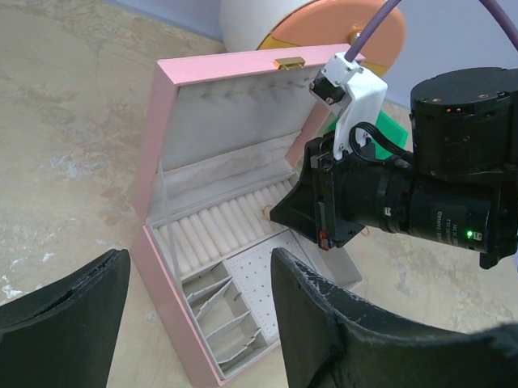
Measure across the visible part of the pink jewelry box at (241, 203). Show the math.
Physical span ≈ 27.9 cm
Edges: (233, 53), (251, 362)
Apparent span = sqrt((251 - 233)^2 + (362 - 53)^2) = 310 px
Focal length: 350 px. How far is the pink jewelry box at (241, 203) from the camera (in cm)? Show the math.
Depth = focal length * physical span / apparent span = 350 * 27.9 / 310 = 31.5 cm
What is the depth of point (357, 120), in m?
0.28
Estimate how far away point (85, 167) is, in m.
0.44
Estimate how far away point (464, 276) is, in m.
0.64
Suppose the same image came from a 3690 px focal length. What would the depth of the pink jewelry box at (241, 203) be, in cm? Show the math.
Depth = focal length * physical span / apparent span = 3690 * 27.9 / 310 = 332.1 cm
